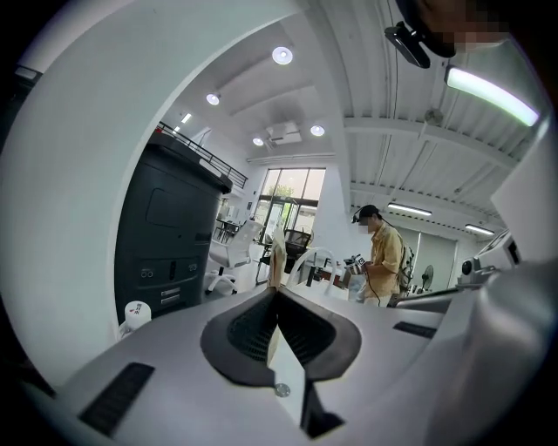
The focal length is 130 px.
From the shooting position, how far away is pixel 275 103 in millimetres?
3543

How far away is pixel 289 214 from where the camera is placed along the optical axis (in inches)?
214.14

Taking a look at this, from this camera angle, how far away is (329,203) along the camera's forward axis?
4.640 metres

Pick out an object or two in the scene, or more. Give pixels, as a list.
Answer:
- pack (277, 262)

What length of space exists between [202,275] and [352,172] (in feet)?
10.211

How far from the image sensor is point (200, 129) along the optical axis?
4.160 m

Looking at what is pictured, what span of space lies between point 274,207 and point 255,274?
13.031 feet

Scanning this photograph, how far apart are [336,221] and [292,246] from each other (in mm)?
3089

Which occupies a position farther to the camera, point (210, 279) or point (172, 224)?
point (210, 279)

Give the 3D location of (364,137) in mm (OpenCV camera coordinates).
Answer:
(1332, -1303, 1552)

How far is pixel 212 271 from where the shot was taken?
149.8 centimetres

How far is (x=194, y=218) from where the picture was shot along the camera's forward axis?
51.2 cm

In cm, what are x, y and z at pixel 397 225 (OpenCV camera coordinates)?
(407.7, 6.1, 353.0)

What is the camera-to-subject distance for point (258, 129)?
5.001m

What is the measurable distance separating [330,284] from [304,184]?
17.655 feet

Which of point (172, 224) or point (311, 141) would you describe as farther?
point (311, 141)

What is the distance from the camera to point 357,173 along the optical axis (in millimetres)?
2505

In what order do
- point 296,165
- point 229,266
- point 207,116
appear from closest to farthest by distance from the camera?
point 229,266
point 207,116
point 296,165
